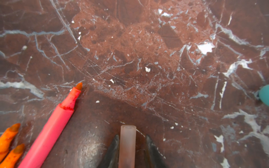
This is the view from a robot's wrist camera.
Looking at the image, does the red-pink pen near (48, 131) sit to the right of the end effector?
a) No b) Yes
a) No
